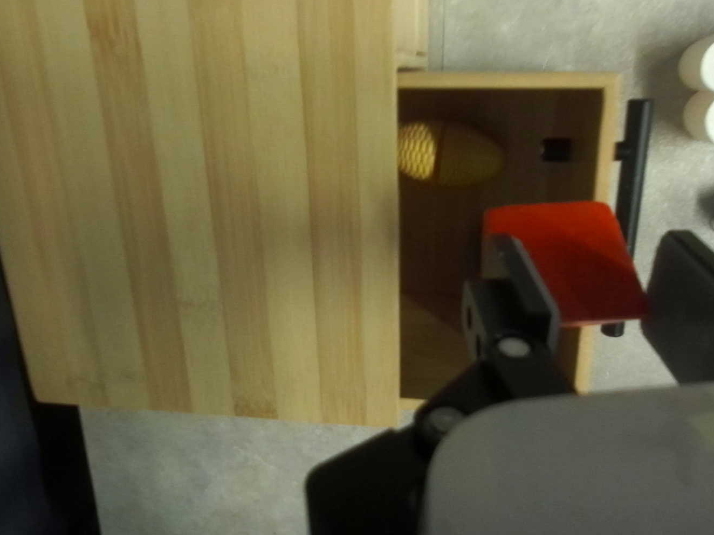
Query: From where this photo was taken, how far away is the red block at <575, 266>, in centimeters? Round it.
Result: 16
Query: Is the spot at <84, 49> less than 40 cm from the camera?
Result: Yes
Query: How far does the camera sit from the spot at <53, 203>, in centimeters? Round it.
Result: 28
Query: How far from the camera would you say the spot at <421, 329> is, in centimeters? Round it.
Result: 35
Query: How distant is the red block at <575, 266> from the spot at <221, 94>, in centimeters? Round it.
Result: 16
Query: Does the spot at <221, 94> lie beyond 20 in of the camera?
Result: No
